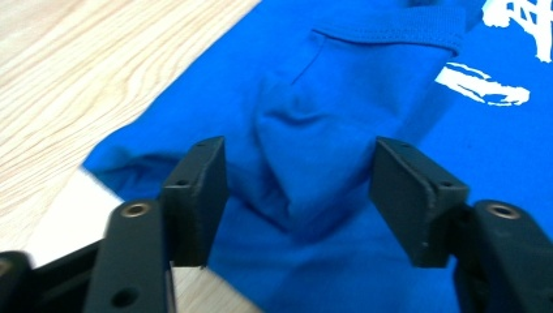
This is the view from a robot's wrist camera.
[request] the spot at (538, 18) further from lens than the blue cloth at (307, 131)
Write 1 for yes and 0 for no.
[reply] 1
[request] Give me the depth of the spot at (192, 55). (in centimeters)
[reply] 15.2cm
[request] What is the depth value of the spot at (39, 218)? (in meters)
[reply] 0.119m
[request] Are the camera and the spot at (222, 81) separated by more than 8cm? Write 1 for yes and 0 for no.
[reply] 1
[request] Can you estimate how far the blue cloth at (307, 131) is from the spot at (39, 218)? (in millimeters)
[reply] 118mm
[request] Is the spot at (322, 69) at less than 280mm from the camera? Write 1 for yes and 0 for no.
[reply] 1
